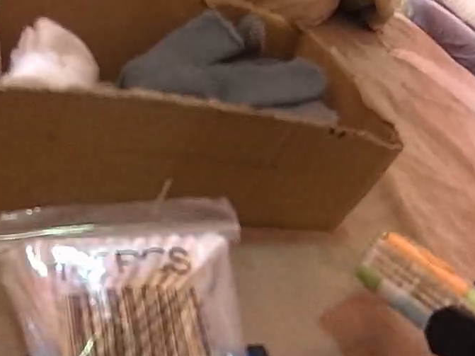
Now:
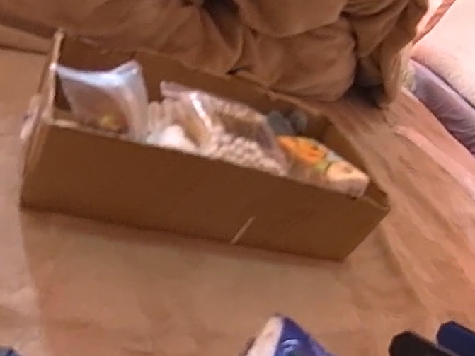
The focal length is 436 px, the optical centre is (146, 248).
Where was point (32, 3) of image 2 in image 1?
out of view
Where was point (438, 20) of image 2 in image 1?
out of view
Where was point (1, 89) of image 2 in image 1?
out of view
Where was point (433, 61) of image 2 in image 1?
out of view
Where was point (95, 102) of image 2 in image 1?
out of view
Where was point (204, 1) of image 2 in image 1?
out of view
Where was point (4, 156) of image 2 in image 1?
out of view
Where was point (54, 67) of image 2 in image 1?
out of view
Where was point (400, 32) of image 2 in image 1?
out of view
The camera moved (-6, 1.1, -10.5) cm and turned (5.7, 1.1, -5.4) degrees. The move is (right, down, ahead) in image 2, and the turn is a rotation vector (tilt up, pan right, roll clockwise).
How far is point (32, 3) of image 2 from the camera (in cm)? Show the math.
Match in image 1: out of view, so can't triangulate
Estimated depth: about 37.5 cm
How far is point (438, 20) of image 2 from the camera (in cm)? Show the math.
Match in image 1: out of view, so can't triangulate
Estimated depth: about 109.9 cm
